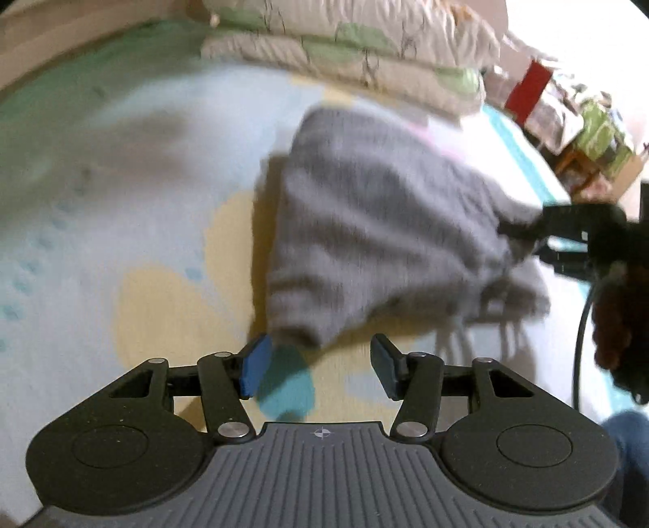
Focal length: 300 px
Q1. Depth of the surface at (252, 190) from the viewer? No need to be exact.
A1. 27 centimeters, roughly.

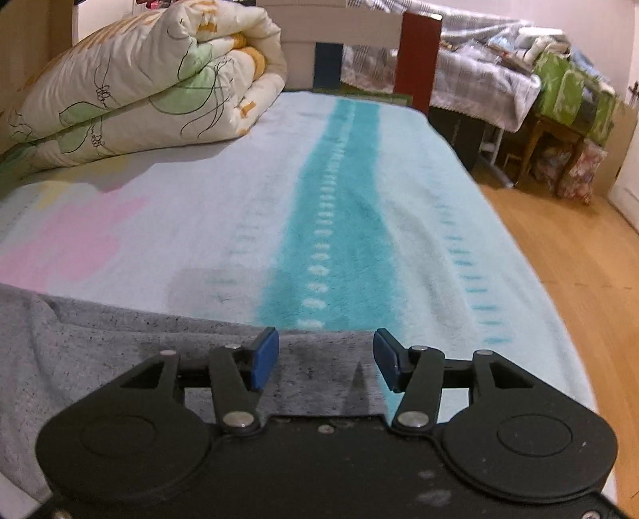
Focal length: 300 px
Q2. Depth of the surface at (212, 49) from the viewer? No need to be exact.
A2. 34 centimeters, roughly.

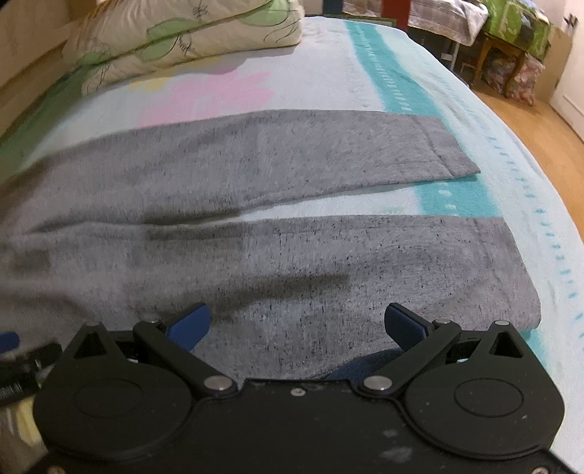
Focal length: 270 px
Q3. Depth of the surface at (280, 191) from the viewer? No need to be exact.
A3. 26 centimeters, roughly.

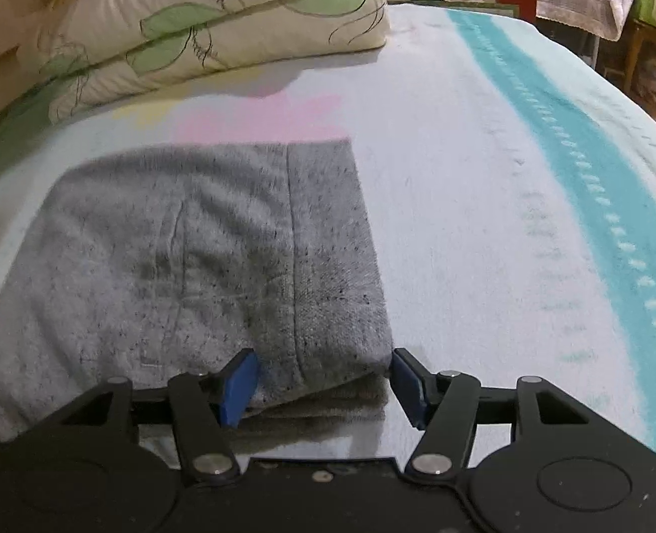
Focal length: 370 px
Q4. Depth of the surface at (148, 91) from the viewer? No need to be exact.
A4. 53 centimeters, roughly.

